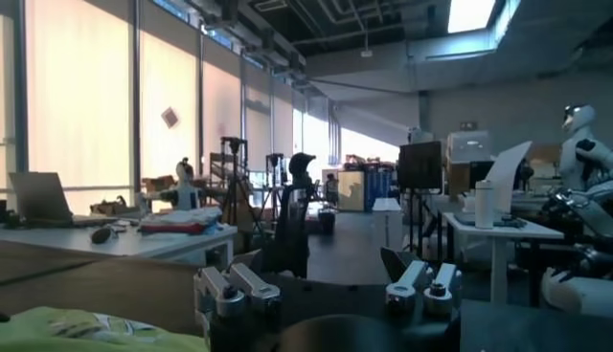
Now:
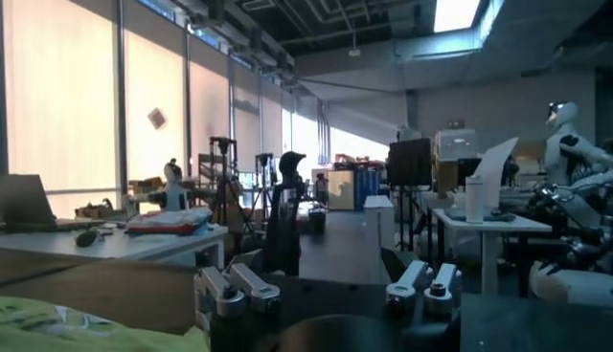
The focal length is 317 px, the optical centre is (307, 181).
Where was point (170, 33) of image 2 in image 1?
[184, 34]
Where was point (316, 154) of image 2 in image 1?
[326, 154]
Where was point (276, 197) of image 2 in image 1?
[286, 197]
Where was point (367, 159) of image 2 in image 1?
[378, 160]
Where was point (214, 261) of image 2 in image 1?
[223, 260]
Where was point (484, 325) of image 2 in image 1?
[486, 333]
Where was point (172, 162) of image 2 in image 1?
[184, 160]
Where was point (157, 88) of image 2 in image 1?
[171, 88]
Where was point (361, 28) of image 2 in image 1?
[374, 28]
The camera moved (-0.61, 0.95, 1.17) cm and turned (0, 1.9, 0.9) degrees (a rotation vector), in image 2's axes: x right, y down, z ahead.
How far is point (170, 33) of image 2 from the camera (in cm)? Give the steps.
Match in image 1: (184, 34)
Lens distortion: small
Corrected for the turn = (184, 34) rotated by (0, -1.9, -0.9) degrees = (169, 34)
Disparity in x = 169 - 170 = -1 px, too small to triangulate
Depth: about 480.2 cm
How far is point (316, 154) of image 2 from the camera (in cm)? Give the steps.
Match in image 1: (326, 154)
Lens distortion: small
Corrected for the turn = (326, 154) rotated by (0, -1.9, -0.9) degrees = (315, 154)
Disparity in x = 315 - 316 = -1 px, too small to triangulate
Depth: about 758.4 cm
